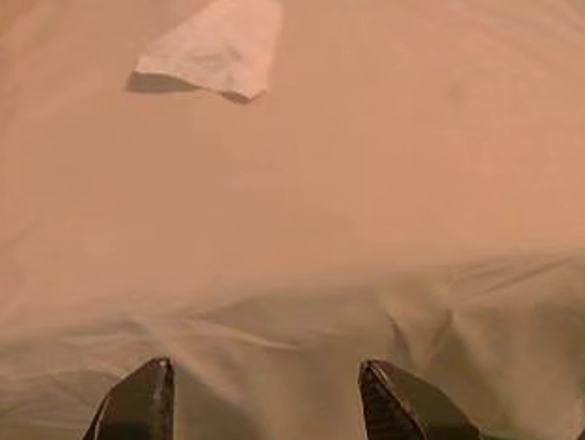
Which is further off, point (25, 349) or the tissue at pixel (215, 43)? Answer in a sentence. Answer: The more distant is the tissue at pixel (215, 43).
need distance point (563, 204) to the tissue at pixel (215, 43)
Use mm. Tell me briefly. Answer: About 282 mm, straight-line.
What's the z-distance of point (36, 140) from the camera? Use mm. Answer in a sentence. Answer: Point (36, 140) sits about 513 mm away.
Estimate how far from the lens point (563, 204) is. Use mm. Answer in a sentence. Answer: I'd say 582 mm.
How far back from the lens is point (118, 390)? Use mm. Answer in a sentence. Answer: Point (118, 390) sits about 98 mm away.
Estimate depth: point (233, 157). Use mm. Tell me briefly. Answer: About 538 mm from the camera.
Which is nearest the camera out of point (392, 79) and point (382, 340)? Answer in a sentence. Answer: Point (382, 340) is closer.
